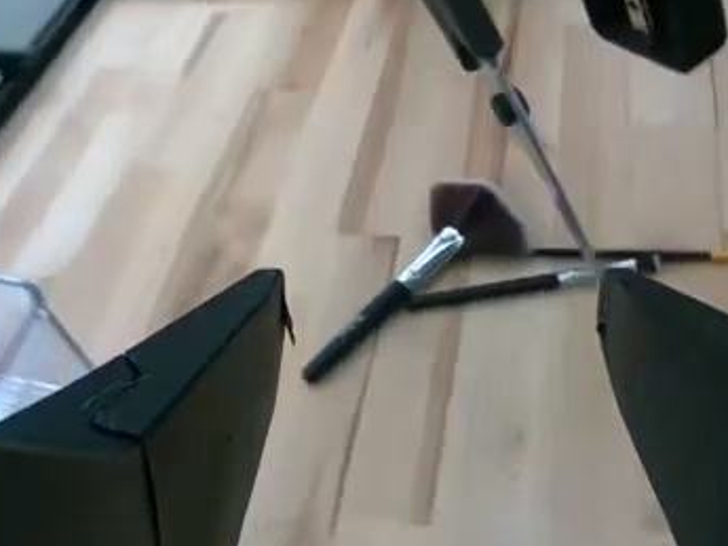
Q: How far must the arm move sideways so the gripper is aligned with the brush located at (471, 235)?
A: 1.6 in right
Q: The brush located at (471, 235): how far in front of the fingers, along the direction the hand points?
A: 10.2 in
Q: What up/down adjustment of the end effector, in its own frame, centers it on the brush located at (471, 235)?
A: 4.3 in down
